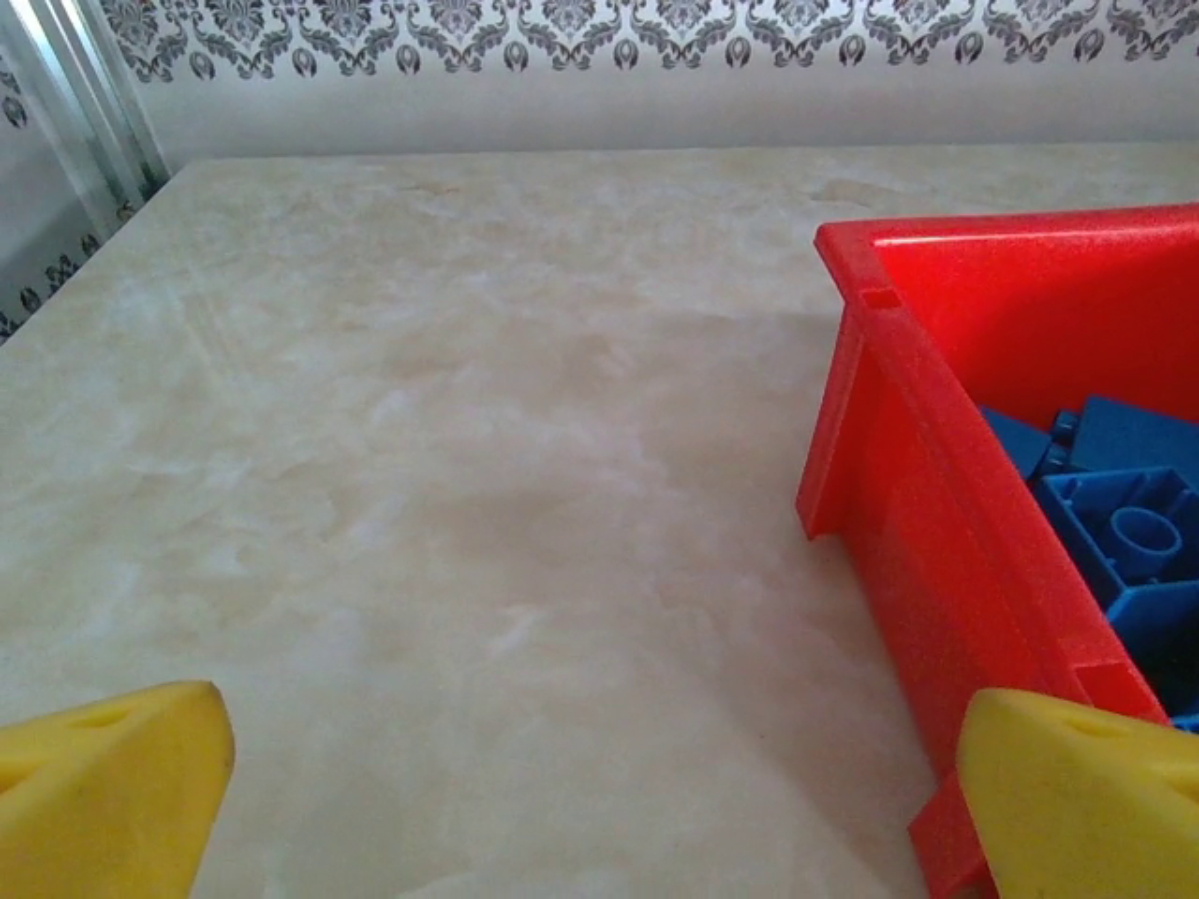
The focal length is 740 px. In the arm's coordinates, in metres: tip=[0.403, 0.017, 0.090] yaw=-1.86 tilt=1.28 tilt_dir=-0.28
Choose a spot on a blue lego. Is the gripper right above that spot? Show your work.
Blue lego: pixel (1113, 435)
Where the gripper would land: below the picture
Error right in the picture ≈ 0.134 m
Error up in the picture ≈ 0.098 m
Picture right, in the arm's axes = (cos(yaw), sin(yaw)) = (cos(-1.86), sin(-1.86)) = (-0.285, -0.958)
Picture up, in the arm's axes = (-sin(yaw), cos(yaw)) = (0.958, -0.285)
Move = error right · picture right + error up · picture up = 0.134 · (-0.285, -0.958) + 0.098 · (0.958, -0.285) = (0.056, -0.156) m
New position = tip + move = (0.403, 0.017) + (0.056, -0.156) = (0.459, -0.139) m
Distance to move = √(0.056² + (-0.156)²) = 0.166 m
Lined up (within 0.02 m)? 0.166 ≥ 0.02, so no
